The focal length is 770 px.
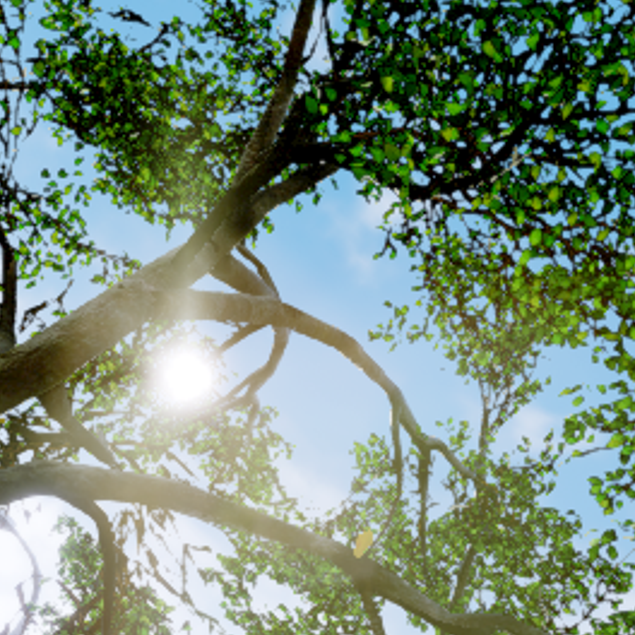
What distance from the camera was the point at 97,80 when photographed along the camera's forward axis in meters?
11.1

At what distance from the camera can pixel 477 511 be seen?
41.6 feet

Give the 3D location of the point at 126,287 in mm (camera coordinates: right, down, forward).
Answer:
(-1615, -195, 6627)

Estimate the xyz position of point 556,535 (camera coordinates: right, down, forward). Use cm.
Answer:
(405, 372, 1267)

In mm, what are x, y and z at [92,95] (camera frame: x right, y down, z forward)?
(-3068, -2852, 11259)

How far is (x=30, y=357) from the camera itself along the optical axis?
5.76m

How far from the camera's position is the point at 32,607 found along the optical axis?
14.2 m

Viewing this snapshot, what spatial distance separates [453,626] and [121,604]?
142 inches

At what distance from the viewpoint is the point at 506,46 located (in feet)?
19.5

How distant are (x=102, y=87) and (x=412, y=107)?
20.8 feet

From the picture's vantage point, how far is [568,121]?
22.7ft

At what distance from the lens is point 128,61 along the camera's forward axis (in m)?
10.5

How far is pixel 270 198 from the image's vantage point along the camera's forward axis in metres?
9.07

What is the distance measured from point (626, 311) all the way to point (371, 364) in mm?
3205

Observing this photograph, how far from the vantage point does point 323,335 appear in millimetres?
8666
